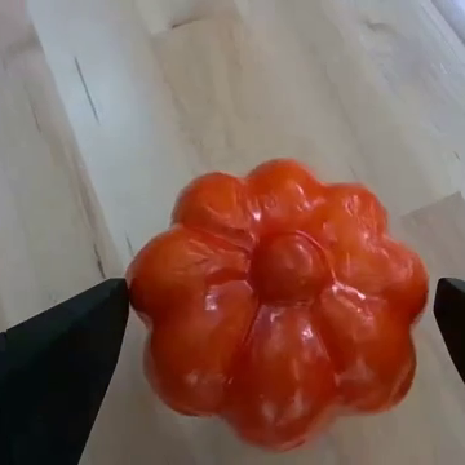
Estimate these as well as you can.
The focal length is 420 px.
L/R offset to the orange-red pumpkin at (279,300) from the tips in cm?
Answer: 0.4 centimetres to the left
